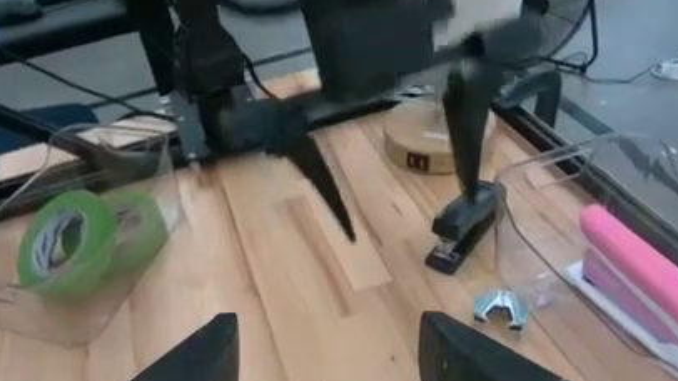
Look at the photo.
### Should the pink stapler at pixel 672,299 go left or right if it is to be horizontally centred in this photo?
left

### Express, in the camera's frame, the shift needed to bring the remover at pixel 500,306 to the location of the pink stapler at pixel 672,299: left/right, up/down, forward/back. I need it in cm. Use signs: + is right and up and forward.
(10.2, 1.5, -8.1)

